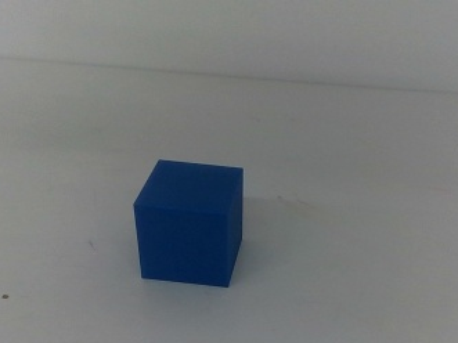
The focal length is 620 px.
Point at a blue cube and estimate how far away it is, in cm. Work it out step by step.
Pixel: (188, 223)
Opposite edges: (181, 281), (193, 164)
Apparent span = √((193 − 181)² + (281 − 164)²) = 118 px
Physical span ≈ 7.0 cm
Depth = focal length × physical span ÷ apparent span = 620 × 7.0 ÷ 118 = 36.8 cm
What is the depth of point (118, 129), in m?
0.518
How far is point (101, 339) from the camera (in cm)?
32.8
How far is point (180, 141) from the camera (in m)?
0.510
